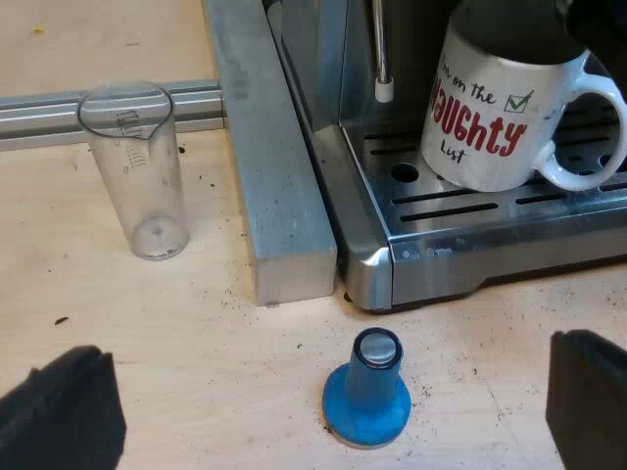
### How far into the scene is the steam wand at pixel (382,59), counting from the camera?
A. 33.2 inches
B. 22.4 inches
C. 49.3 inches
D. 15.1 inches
D. 15.1 inches

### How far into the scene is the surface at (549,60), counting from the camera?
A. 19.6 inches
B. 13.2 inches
B. 13.2 inches

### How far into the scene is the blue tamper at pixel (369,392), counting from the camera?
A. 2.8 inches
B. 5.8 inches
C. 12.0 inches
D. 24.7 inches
C. 12.0 inches

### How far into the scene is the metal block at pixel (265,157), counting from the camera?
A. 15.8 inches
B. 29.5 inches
A. 15.8 inches

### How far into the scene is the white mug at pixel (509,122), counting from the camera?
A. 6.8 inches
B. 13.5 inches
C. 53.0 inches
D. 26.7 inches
B. 13.5 inches

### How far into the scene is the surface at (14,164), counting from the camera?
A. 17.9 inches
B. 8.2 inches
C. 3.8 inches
A. 17.9 inches

